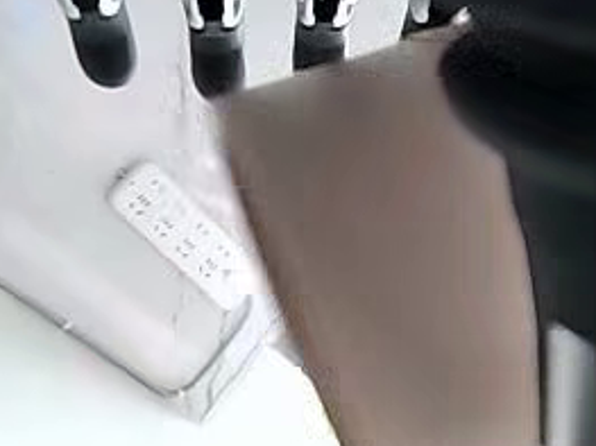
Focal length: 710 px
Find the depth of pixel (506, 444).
approx. 12.4 centimeters
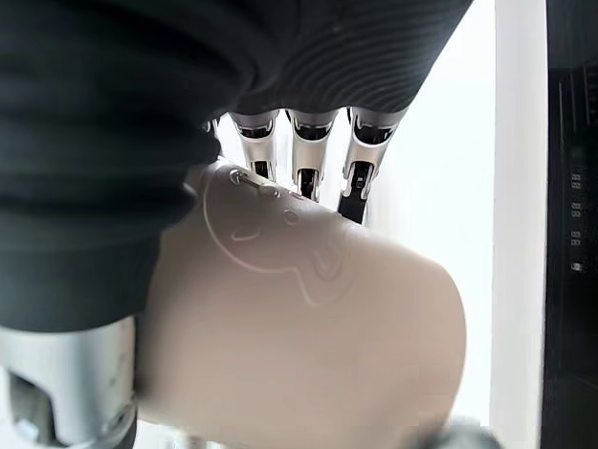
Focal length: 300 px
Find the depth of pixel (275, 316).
approx. 8.3 centimeters
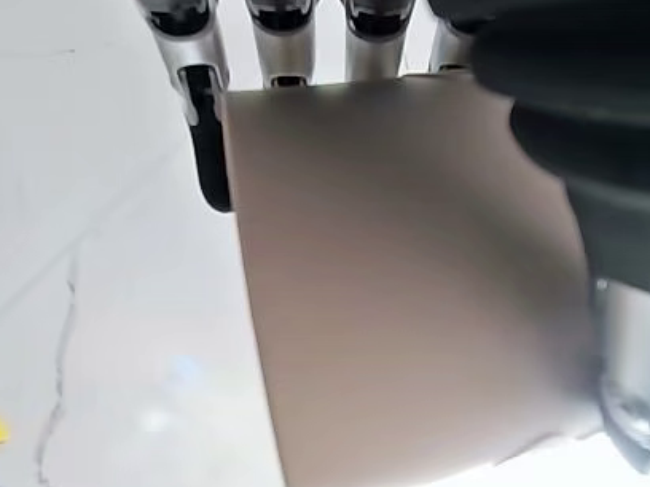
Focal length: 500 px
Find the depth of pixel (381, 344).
approx. 8.9 centimeters
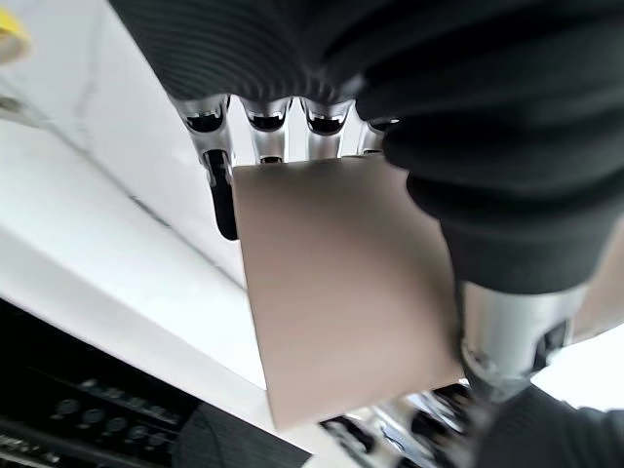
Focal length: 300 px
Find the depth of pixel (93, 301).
approx. 25.2 centimeters
